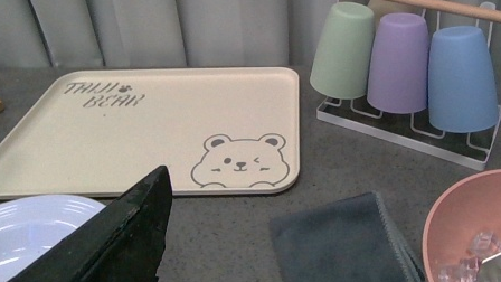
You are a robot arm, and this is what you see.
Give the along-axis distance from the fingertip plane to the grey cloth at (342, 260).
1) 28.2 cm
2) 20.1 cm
2
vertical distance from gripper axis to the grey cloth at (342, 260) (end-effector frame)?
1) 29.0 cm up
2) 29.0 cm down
2
